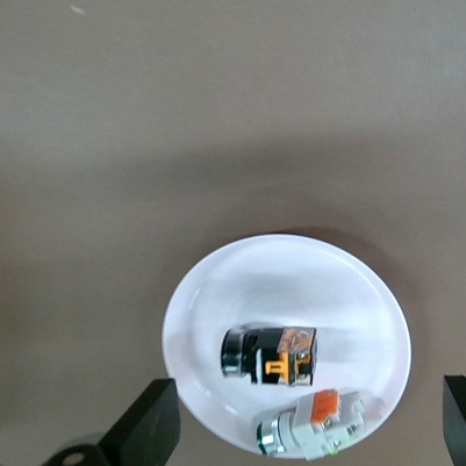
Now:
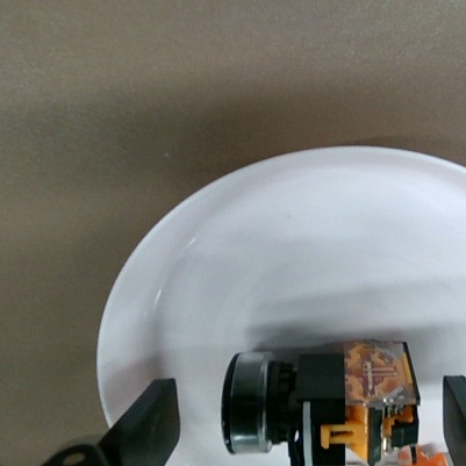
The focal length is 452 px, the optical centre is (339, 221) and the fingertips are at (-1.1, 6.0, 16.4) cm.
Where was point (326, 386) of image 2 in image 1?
[270, 343]
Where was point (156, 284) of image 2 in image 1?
[192, 294]
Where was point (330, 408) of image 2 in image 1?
[270, 353]
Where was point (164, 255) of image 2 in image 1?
[198, 279]
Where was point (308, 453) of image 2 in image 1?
[259, 375]
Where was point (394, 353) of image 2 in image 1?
[308, 333]
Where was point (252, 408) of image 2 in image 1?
[234, 353]
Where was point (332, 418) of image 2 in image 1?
[271, 358]
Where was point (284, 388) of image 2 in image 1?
[250, 345]
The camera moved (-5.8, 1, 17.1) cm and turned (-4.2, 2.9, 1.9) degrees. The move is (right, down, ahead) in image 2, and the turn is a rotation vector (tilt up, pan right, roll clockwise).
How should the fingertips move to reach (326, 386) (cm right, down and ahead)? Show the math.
Match in image 1: (270, 343)
Lens distortion: small
With the camera's turn undone = (270, 343) rotated by (4.2, -2.9, -1.9) degrees = (251, 312)
Disparity in x = 251 - 326 = -75 px
Pixels from centre = 251 - 339 = -88 px
Depth = (focal length * move right - pixels from centre * move ahead) / disparity = (452 * (-5.8) - (-88) * 17.1) / (-75) = (-2621.6 - (-1504.8)) / (-75) = -1116.8 / (-75) = 14.9 cm
Right of the camera = (x - centre x) * depth / focal length = (326 - 339) * 14.9 / 452 = -0.4 cm
Down from the camera = (y - centre y) * depth / focal length = (386 - 221) * 14.9 / 452 = 5.4 cm
From the fingertips = (right, down, depth) - fingertips = (-0.4, 5.4, 14.9) - (-1.1, 6.0, 16.4) = (0.7, -0.6, -1.5) cm
Between the fingers? yes
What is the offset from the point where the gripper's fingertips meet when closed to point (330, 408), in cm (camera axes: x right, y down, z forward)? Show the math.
Match in image 1: (270, 353)
Lens distortion: small
With the camera's turn undone = (270, 353) rotated by (4.2, -2.9, -1.9) degrees = (252, 321)
Disparity in y = 321 - 408 = -87 px
Pixels from centre = 321 - 221 = 100 px
Depth = (focal length * move down - pixels from centre * move ahead) / disparity = (452 * 1 - 100 * 17.1) / (-87) = (452 - 1710) / (-87) = -1258 / (-87) = 14.5 cm
Right of the camera = (x - centre x) * depth / focal length = (330 - 339) * 14.5 / 452 = -0.3 cm
Down from the camera = (y - centre y) * depth / focal length = (408 - 221) * 14.5 / 452 = 6.0 cm
From the fingertips = (right, down, depth) - fingertips = (-0.3, 6.0, 14.5) - (-1.1, 6.0, 16.4) = (0.8, 0.0, -1.9) cm
Between the fingers? yes
